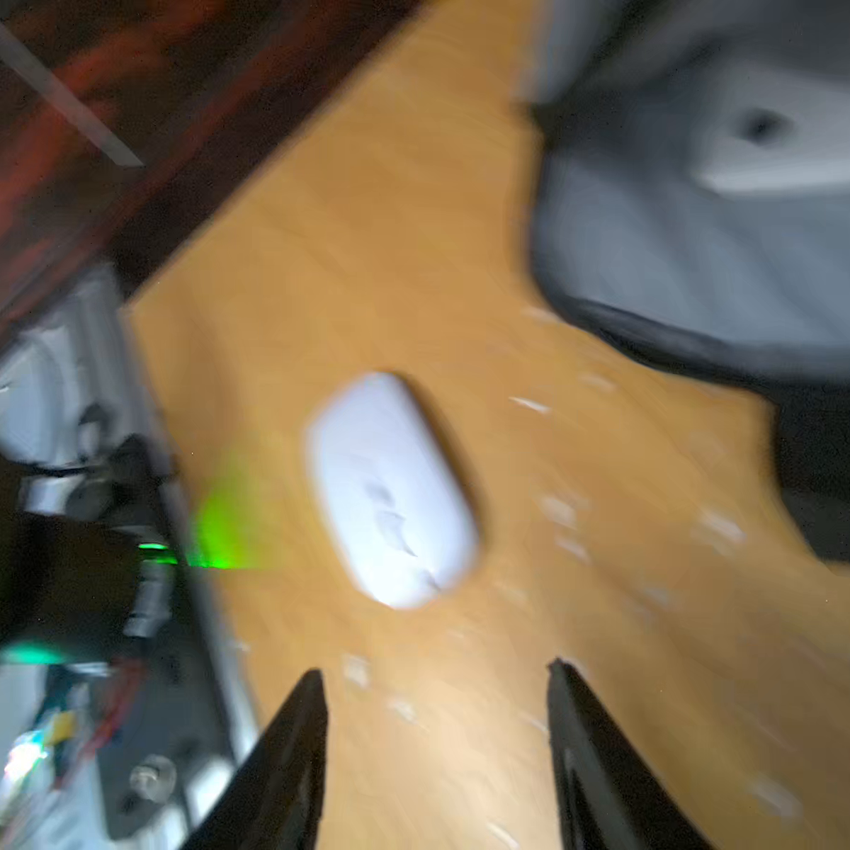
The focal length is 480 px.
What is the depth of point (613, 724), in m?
0.078
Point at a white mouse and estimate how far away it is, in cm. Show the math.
Position in the image: (387, 491)
Edges: (327, 524), (446, 462)
Apparent size = √((446 − 327)² + (524 − 462)²) = 134 px
Real size ≈ 6.4 cm
Depth = focal length × real size ÷ apparent size = 480 × 6.4 ÷ 134 = 22.9 cm
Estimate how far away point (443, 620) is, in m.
0.204
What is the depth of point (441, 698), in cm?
19.3
